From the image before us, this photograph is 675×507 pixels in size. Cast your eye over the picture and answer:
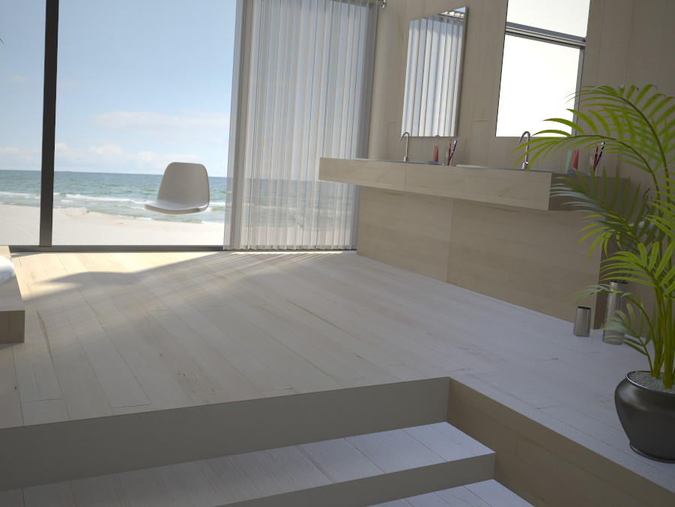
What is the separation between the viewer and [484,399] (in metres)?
2.32

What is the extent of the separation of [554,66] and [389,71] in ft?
5.74

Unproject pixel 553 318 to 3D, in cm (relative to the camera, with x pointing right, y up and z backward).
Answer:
(116, -35, -360)

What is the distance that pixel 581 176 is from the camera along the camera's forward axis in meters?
2.05

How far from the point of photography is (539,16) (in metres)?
3.86

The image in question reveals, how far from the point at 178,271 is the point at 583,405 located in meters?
2.68

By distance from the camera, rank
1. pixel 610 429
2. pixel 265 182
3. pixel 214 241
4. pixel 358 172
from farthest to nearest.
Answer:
1. pixel 214 241
2. pixel 265 182
3. pixel 358 172
4. pixel 610 429

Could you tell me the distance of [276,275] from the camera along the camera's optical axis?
4.27 metres

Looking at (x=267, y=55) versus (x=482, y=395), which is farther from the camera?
(x=267, y=55)

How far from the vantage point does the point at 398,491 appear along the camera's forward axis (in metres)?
2.09

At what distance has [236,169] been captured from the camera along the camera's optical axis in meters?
5.01

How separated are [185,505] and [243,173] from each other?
345cm

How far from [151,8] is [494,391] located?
546 inches

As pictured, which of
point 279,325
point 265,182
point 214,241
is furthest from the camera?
point 214,241

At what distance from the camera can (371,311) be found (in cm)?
345

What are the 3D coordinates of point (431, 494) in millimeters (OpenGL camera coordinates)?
(299, -762, -2144)

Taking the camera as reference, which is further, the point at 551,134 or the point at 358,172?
the point at 358,172

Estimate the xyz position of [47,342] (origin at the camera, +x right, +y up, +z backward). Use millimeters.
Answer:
(-1107, -338, -2540)

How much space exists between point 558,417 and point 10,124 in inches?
543

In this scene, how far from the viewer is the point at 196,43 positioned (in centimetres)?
1447

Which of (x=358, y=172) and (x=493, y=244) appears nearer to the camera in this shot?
(x=493, y=244)

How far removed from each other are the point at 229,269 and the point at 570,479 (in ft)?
9.23

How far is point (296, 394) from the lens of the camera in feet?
7.18
